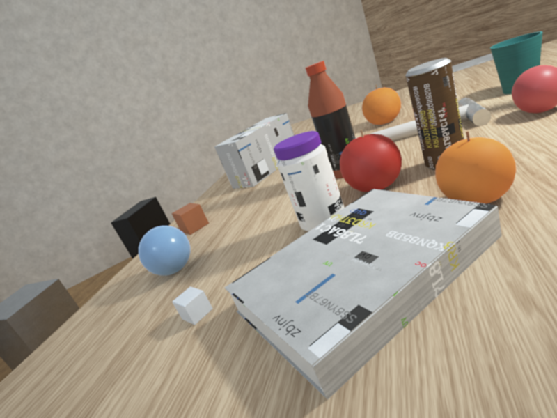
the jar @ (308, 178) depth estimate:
40.0 centimetres
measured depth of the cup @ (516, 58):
61.4 centimetres
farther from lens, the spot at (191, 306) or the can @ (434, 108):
the can @ (434, 108)
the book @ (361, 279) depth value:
27.1 centimetres
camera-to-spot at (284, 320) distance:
26.1 centimetres
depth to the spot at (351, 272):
28.4 centimetres
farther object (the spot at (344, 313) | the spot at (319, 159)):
the spot at (319, 159)
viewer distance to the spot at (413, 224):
31.5 centimetres
